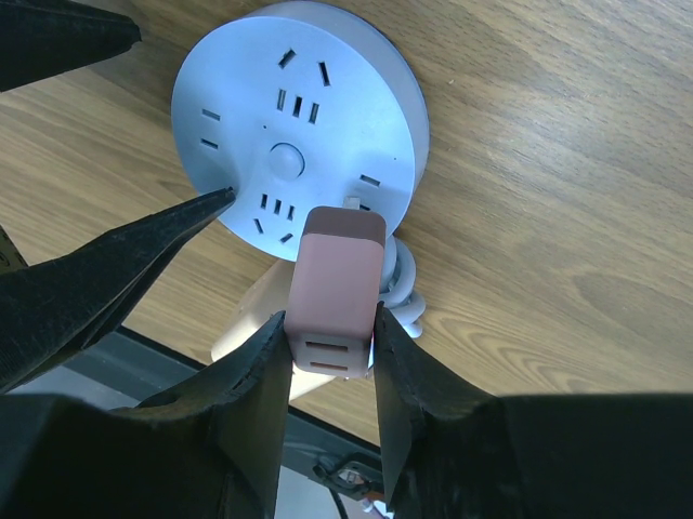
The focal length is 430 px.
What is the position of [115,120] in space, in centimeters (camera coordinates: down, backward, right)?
(-7.2, -21.4, -11.8)

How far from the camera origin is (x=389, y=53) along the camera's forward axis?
14.8 centimetres

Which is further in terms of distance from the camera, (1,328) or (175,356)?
(175,356)

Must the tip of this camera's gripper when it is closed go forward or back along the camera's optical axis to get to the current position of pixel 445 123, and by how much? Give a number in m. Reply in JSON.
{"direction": "forward", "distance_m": 0.020}

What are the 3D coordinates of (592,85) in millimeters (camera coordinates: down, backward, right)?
(-61, -146, 85)

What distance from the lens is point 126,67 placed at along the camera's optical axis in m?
0.19

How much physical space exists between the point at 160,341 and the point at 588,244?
328mm

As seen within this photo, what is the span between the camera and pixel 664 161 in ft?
0.51

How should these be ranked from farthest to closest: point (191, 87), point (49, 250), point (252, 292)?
1. point (49, 250)
2. point (252, 292)
3. point (191, 87)

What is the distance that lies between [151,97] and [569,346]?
0.25 m

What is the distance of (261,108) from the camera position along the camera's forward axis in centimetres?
15.4

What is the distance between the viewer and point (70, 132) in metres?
0.23

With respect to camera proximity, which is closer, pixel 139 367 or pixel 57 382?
pixel 139 367

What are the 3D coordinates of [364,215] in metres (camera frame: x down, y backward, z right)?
(-0.015, -0.139, 0.005)

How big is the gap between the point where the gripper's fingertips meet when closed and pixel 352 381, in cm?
18.8

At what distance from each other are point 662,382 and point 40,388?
0.62 metres

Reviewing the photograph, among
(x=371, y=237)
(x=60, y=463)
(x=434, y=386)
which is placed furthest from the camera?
(x=371, y=237)

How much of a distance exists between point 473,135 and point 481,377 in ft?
0.55

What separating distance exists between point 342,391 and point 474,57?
0.26m

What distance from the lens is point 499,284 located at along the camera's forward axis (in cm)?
21.8

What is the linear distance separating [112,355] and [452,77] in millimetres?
399

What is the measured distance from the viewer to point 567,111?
0.506 ft

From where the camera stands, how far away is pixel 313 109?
5.93 inches

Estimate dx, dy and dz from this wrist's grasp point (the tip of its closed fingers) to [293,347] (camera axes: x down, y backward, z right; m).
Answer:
(0.007, 0.018, -0.012)

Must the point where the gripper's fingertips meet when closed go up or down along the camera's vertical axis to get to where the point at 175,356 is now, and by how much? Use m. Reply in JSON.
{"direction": "down", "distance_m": 0.064}

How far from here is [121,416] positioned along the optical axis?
4.1 centimetres

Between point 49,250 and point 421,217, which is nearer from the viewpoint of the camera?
point 421,217
